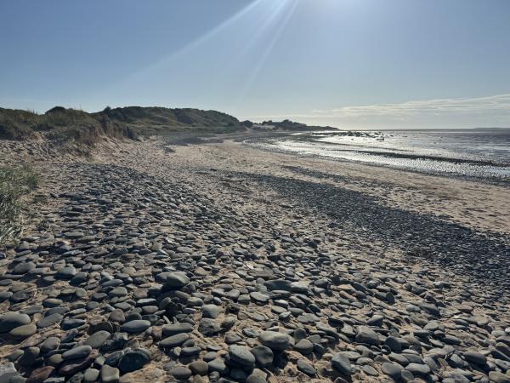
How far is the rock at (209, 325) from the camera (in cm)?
368.6
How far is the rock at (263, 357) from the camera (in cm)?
331.1
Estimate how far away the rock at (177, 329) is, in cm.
354.9
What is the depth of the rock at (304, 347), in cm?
365.0
